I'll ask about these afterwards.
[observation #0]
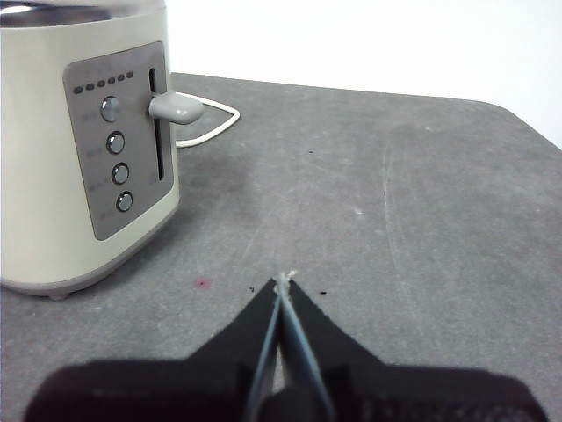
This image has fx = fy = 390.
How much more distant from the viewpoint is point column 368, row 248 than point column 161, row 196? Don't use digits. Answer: five centimetres
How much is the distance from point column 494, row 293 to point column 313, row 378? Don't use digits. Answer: twenty-eight centimetres
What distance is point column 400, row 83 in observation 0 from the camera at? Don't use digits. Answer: seventy-three centimetres
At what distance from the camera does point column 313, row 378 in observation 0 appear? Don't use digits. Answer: eight centimetres
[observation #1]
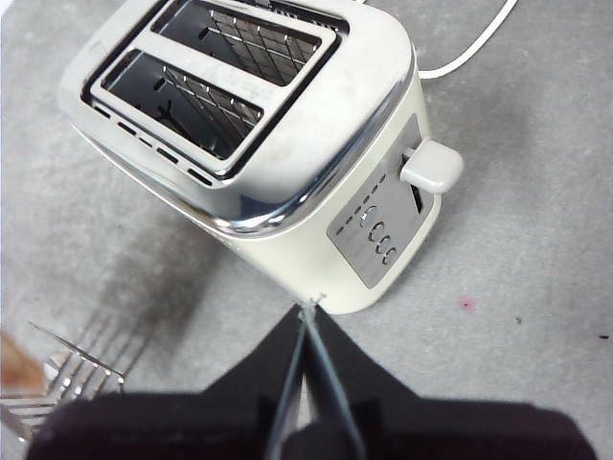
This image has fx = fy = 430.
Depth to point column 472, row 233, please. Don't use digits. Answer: thirty-five centimetres
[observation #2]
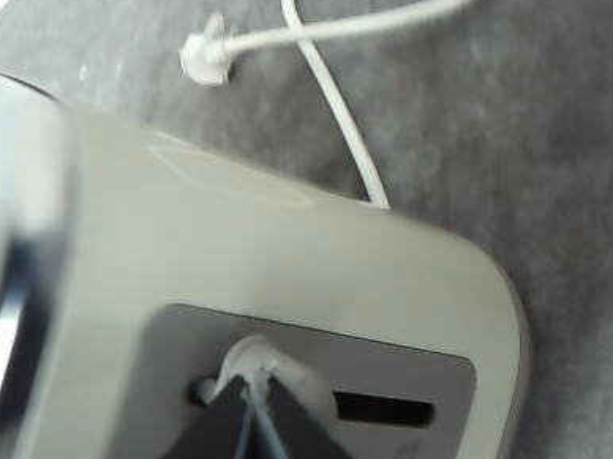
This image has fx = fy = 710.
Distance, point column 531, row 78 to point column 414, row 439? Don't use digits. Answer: fifteen centimetres
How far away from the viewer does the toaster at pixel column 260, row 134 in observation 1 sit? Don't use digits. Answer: twenty-three centimetres
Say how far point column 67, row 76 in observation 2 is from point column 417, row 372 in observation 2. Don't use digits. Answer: fifty-eight centimetres
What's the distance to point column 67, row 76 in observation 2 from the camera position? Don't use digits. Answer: sixty-eight centimetres
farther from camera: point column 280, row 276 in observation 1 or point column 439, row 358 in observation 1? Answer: point column 439, row 358 in observation 1
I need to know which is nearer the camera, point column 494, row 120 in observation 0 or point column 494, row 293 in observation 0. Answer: point column 494, row 293 in observation 0
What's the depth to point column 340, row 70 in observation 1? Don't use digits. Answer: twenty-three centimetres
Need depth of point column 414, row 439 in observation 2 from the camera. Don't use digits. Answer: twenty centimetres
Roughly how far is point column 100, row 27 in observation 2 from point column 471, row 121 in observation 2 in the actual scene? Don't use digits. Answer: forty-five centimetres
